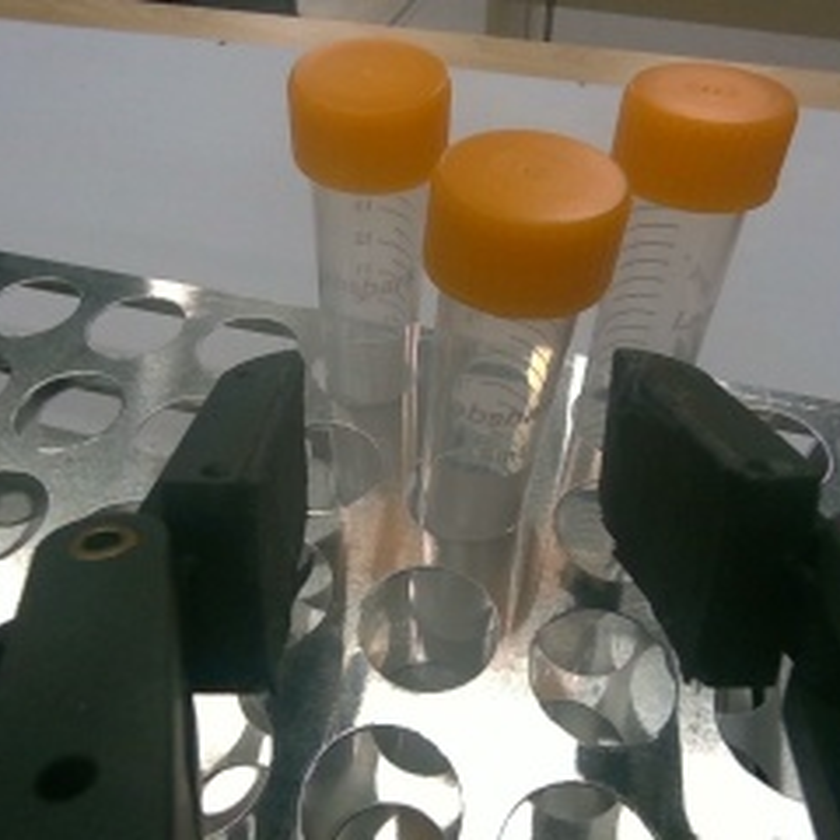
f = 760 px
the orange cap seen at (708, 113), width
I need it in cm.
approx. 2.0 cm

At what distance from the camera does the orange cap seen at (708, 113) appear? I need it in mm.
approx. 88 mm

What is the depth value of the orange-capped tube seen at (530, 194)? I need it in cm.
approx. 7.5 cm

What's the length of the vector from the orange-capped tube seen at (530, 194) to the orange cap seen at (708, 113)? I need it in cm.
approx. 2.9 cm

